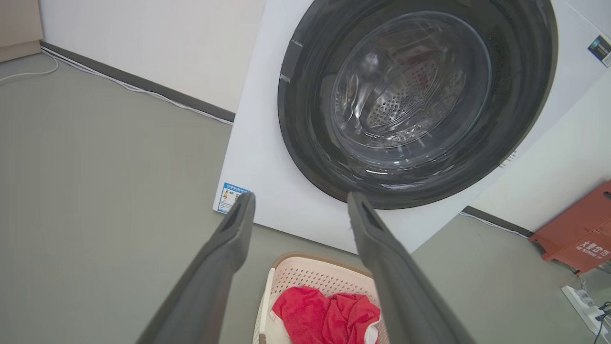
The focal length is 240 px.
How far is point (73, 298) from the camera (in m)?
0.425
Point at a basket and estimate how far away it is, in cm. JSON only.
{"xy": [300, 269], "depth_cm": 54.4}
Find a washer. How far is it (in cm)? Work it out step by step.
Pixel: (404, 93)
Edge pixels: (234, 126), (551, 126)
Size in pixels = 551 − 234 = 317 px
Real size ≈ 66.8 cm
Depth = focal length × real size / size in pixels = 240 × 66.8 / 317 = 50.6 cm
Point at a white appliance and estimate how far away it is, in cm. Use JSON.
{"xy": [298, 209], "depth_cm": 65.0}
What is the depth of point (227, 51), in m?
1.017
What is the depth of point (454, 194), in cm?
56.4
